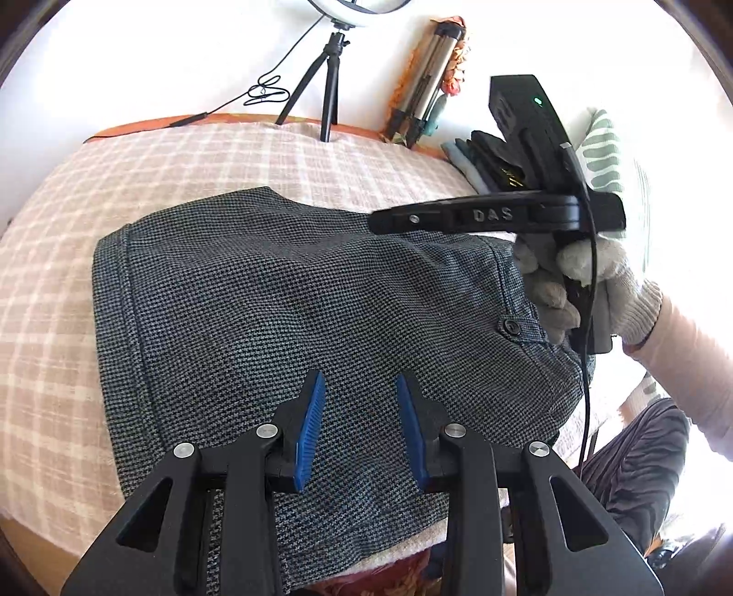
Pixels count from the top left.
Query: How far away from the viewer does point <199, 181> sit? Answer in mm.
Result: approximately 253 millimetres
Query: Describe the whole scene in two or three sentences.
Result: A dark, finely patterned garment is spread over the edge of a bed covered with a pink-and-cream checked blanket, with black gripper jaws with blue pads in front of it. On the right, a gloved hand holds a black device marked "DAS" with a cable hanging from it. At the back, a small black tripod and some other items stand near a white wall.
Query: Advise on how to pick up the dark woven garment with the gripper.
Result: Pinch a loose fold or edge of the fabric between the jaws and lift slowly so it doesn't drag or bunch up.
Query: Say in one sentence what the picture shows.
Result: The picture shows a gripper's blue-padded jaws in front of a dark garment on a bed, while a gloved hand holds a black handheld device over it.
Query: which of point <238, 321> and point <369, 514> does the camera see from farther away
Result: point <238, 321>
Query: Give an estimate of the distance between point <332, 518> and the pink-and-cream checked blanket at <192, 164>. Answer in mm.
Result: approximately 372 millimetres
